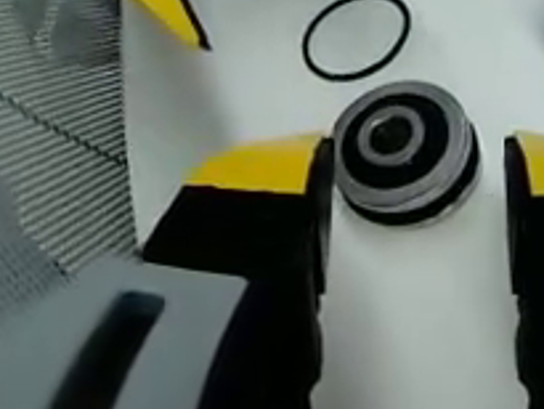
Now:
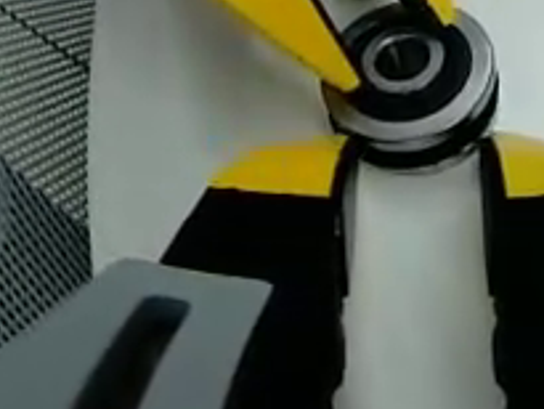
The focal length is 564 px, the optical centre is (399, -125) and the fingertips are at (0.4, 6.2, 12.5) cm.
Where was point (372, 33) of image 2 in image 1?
[365, 114]
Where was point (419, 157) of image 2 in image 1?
[414, 215]
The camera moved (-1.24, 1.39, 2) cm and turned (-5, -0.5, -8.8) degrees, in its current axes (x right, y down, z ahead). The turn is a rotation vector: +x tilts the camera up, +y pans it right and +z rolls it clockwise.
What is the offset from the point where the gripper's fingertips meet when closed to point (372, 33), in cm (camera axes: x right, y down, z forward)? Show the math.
Match in image 1: (365, 114)
Lens distortion: too large to triangulate
Depth: about 13.4 cm
Right of the camera: about -0.7 cm
Down from the camera: about 3.9 cm
From the fingertips = (right, down, depth) - fingertips = (-0.7, 3.9, 13.4) - (0.4, 6.2, 12.5) = (-1.1, -2.3, 0.9) cm
Between the fingers? no
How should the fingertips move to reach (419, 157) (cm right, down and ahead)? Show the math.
Match in image 1: (414, 215)
Lens distortion: too large to triangulate
Depth: about 11.5 cm
Right of the camera: about 0.4 cm
Down from the camera: about 6.3 cm
From the fingertips = (right, down, depth) - fingertips = (0.4, 6.3, 11.5) - (0.4, 6.2, 12.5) = (0.0, 0.1, -1.0) cm
Between the fingers? yes
